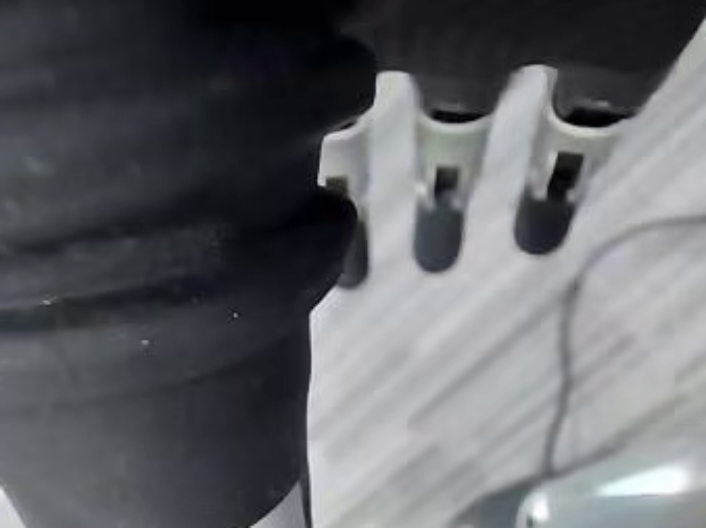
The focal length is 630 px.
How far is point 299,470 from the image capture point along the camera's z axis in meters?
0.082

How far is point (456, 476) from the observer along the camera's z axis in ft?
1.774

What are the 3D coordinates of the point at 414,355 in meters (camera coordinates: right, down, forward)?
(0.059, 0.087, 0.589)

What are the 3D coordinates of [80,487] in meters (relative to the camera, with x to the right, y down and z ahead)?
(-0.028, 0.023, 0.065)

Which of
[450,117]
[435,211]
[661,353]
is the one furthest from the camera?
[661,353]

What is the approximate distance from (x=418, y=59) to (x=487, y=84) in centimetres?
2.1

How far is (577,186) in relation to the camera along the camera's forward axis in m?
0.184

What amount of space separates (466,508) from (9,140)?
54.3 cm

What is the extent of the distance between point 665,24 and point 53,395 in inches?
3.92

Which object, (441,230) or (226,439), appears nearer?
(226,439)

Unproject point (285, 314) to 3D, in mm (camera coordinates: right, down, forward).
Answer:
(-7, 5, 64)

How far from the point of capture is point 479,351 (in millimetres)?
558

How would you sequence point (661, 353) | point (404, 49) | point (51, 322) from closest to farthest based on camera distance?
point (51, 322) → point (404, 49) → point (661, 353)

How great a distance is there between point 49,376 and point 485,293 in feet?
1.744

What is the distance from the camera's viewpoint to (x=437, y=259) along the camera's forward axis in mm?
230

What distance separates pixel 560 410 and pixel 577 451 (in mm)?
37

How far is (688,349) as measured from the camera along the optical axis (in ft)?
1.559

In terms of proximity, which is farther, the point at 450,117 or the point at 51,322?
the point at 450,117

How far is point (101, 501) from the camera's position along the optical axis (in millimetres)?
66

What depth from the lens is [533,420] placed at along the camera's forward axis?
519 millimetres

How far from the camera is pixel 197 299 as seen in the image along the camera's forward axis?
59 mm

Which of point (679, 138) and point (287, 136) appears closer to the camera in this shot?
point (287, 136)
